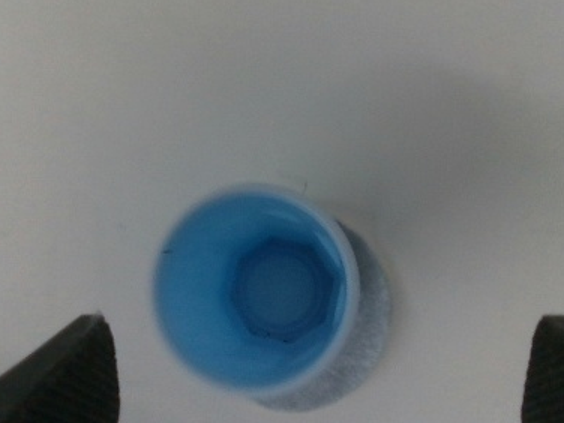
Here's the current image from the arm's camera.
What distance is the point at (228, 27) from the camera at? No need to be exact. The point at (228, 27) appears at a camera distance of 321 mm.
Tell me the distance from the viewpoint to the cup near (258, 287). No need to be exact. The camera sees the cup near (258, 287) at a depth of 299 mm.
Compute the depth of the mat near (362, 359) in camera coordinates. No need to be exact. Seen from the camera, the mat near (362, 359) lies at a depth of 293 mm.
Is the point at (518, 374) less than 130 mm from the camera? no
